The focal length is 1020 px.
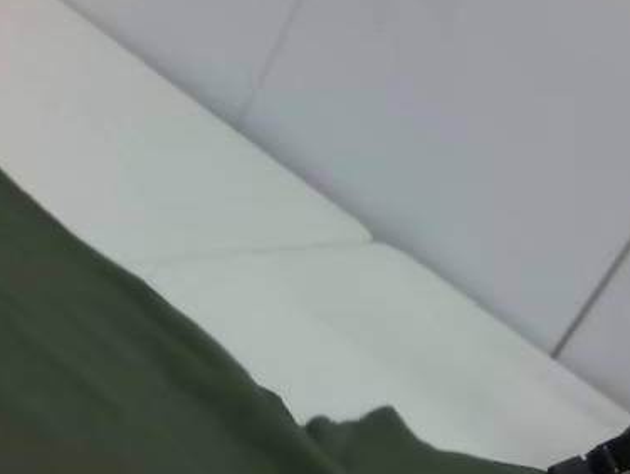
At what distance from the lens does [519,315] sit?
0.898 metres

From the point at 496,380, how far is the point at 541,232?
170 millimetres

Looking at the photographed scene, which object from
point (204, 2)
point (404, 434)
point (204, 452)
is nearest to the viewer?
point (204, 452)

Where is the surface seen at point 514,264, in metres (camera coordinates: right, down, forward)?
(0.171, 0.024, 0.898)

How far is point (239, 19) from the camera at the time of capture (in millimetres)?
1030

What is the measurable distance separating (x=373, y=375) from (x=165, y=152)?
0.305 meters

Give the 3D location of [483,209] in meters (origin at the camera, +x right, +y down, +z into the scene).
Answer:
(0.146, -0.024, 0.910)

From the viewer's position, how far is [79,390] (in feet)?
1.559

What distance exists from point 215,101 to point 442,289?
1.049ft

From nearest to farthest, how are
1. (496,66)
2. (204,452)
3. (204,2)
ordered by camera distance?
(204,452) → (496,66) → (204,2)

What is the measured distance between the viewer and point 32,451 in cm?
41.8

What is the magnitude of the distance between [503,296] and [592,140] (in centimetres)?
15.1

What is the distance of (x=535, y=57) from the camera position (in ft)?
2.877

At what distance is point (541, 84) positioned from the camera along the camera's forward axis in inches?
34.45

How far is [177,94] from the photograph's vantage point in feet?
3.416

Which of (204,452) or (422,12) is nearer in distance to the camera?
(204,452)

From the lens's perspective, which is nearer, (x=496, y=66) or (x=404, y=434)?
(x=404, y=434)

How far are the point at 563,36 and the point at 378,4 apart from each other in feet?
0.571

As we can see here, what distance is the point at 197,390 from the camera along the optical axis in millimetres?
525

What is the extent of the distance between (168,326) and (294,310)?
0.145 meters

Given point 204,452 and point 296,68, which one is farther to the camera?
point 296,68

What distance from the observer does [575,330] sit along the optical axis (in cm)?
87.4

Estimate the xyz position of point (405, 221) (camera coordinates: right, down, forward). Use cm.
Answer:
(8.3, -1.4, 95.0)
